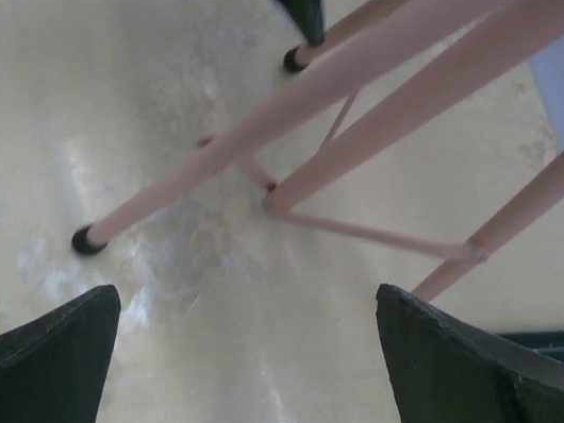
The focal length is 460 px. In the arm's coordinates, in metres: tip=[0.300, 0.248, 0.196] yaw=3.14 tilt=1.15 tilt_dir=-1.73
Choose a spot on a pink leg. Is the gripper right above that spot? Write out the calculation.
Pink leg: at (562, 3)
Where the gripper would land: (156, 355)
Offset right in the picture ≈ 0.065 m
Offset up in the picture ≈ 0.078 m
Picture right, in the arm's axes = (cos(yaw), sin(yaw)) = (cos(3.14), sin(3.14)) = (-1.000, 0.002)
Picture up, in the arm's axes = (-sin(yaw), cos(yaw)) = (-0.002, -1.000)
Move = offset right · picture right + offset up · picture up = 0.065 · (-1.000, 0.002) + 0.078 · (-0.002, -1.000) = (-0.065, -0.078) m
Target = tip + move = (0.300, 0.248) + (-0.065, -0.078) = (0.235, 0.170) m
Length of the move = √((-0.065)² + (-0.078)²) = 0.102 m
Lined up (within 0.02 m)? 0.102 ≥ 0.02, so no
